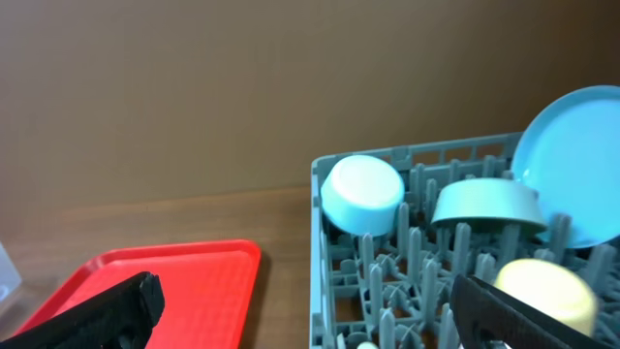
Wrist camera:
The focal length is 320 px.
Measured against the claw, the plate at x=567, y=154 lies right.
